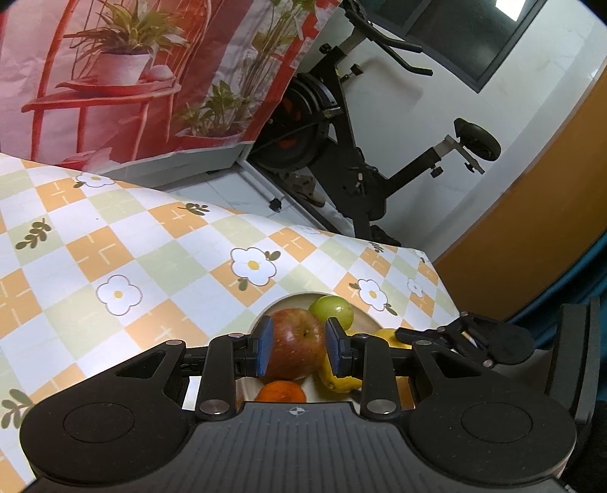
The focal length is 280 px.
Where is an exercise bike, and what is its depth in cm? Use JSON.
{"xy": [294, 141], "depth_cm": 119.8}
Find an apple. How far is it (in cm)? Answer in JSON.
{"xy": [298, 353], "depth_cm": 21.0}
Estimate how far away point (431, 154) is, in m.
0.940
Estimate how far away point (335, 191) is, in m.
1.231
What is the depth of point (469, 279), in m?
0.764
